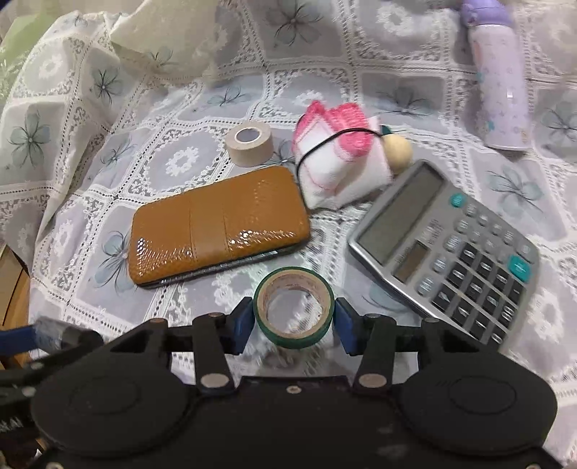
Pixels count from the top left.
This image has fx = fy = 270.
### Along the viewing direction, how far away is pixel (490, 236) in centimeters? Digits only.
17.4

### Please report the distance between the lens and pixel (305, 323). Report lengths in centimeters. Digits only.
16.9

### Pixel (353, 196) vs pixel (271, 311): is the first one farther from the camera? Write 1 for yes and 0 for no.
1

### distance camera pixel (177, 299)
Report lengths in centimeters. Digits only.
18.9

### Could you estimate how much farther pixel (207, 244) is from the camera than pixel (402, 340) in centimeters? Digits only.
11.0

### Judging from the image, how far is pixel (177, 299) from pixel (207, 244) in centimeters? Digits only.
5.0

